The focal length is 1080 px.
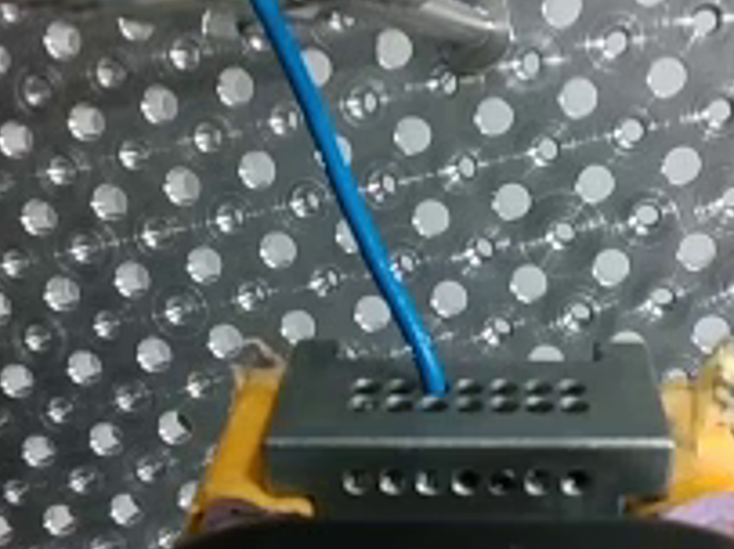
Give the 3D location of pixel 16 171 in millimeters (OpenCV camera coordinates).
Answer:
(-89, -26, 289)

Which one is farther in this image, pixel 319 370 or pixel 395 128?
pixel 395 128

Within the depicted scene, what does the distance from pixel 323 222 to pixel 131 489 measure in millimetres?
92

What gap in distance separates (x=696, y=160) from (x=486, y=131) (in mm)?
49

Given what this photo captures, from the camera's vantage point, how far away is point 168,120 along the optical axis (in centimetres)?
27.7

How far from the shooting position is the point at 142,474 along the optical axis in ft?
0.97

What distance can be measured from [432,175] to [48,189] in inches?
3.94

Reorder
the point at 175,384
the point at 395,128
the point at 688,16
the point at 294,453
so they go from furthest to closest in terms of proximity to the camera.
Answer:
1. the point at 175,384
2. the point at 395,128
3. the point at 688,16
4. the point at 294,453

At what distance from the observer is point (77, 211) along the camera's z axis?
0.941 feet

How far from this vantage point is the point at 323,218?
27.0 centimetres

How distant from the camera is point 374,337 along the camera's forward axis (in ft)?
0.89

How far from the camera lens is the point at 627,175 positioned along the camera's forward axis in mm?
250

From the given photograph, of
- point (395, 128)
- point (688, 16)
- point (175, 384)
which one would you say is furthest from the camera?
point (175, 384)

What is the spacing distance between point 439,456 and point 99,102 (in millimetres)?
188

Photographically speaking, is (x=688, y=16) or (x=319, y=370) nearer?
(x=319, y=370)

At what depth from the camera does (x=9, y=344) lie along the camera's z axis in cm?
29.9

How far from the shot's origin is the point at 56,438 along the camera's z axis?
0.30 metres

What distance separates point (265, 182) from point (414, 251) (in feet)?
0.13

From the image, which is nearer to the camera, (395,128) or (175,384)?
(395,128)

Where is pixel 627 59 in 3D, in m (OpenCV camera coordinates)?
(0.059, -0.049, 0.245)

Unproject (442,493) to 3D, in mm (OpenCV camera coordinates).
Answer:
(9, 25, 122)

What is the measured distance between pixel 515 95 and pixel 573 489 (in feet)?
0.49

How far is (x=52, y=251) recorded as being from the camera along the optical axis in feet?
0.95
